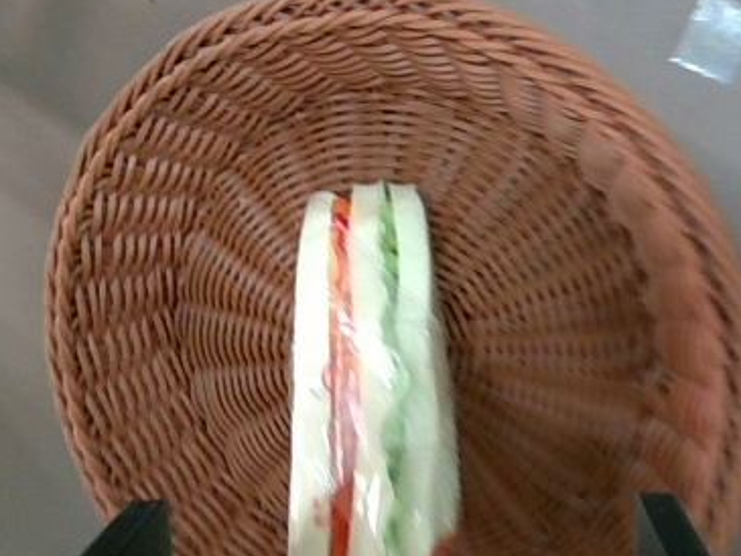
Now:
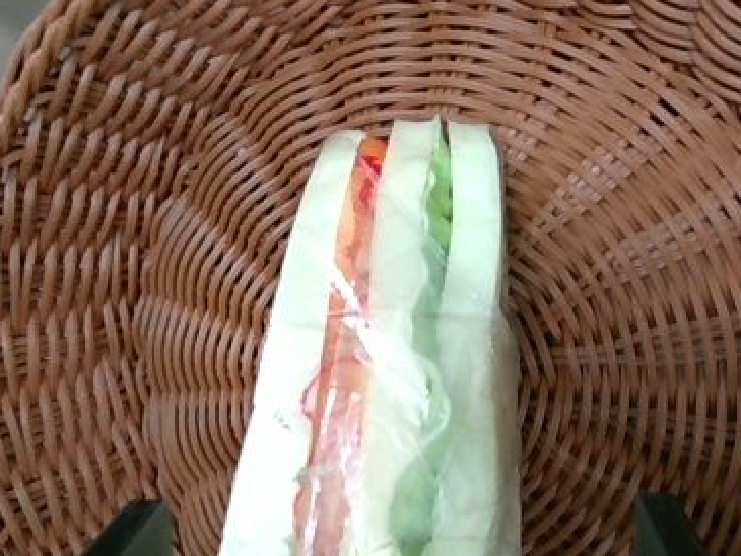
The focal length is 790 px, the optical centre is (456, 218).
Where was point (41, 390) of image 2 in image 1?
[120, 377]
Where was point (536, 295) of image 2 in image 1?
[456, 289]
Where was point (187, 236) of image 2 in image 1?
[209, 259]
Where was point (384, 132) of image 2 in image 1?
[345, 187]
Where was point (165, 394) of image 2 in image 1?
[205, 369]
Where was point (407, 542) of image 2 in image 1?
[391, 451]
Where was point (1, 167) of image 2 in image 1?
[78, 232]
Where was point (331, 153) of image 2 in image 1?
[314, 212]
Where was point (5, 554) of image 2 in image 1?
[115, 489]
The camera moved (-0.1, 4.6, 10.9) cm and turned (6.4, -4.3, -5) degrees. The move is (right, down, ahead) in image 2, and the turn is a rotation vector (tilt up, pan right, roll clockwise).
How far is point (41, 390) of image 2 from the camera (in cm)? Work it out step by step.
Match in image 1: (120, 377)
Lens distortion: small
With the camera's turn undone = (120, 377) rotated by (-6.4, 4.3, 5) degrees = (164, 437)
Parallax in x = 164 − 41 = 123 px
Pixels from centre = 164 − 456 = -292 px
Depth = (focal length × move right − pixels from centre × move ahead) / parallax = (790 × (-0.1) − (-292) × 10.9) / 123 = (-79 − (-3182.8)) / 123 = 3103.8 / 123 = 25.2 cm
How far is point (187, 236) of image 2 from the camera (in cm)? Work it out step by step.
Match in image 1: (209, 259)
Lens distortion: small
With the camera's turn undone = (209, 259) rotated by (-6.4, 4.3, 5) degrees = (264, 327)
Parallax in y = 327 − 236 = 91 px
Pixels from centre = 327 − 218 = 109 px
Depth = (focal length × move down − pixels from centre × move ahead) / parallax = (790 × 4.6 − 109 × 10.9) / 91 = (3634 − 1188.1) / 91 = 2445.9 / 91 = 26.9 cm
